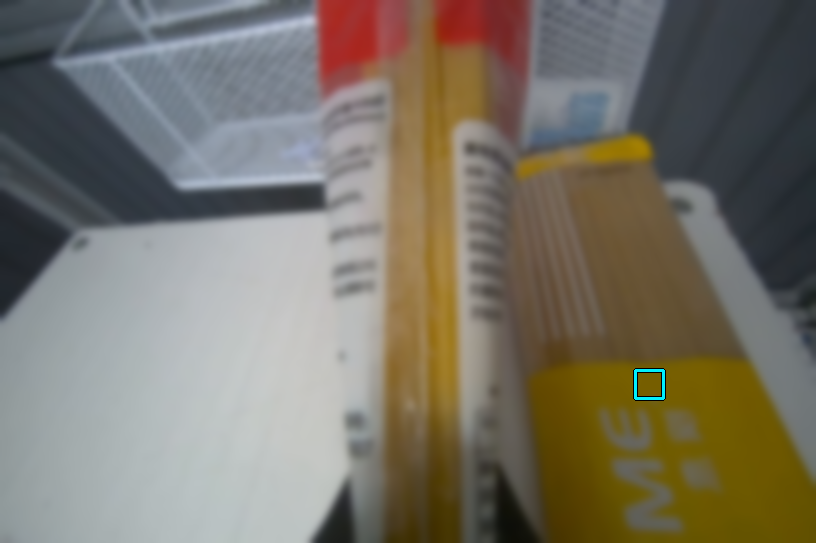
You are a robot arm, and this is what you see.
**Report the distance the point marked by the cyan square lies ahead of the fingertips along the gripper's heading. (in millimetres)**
21 millimetres.

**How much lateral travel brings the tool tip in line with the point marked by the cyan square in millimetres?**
Right: 82 millimetres.

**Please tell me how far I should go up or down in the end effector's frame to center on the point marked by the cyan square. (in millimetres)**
Up: 2 millimetres.

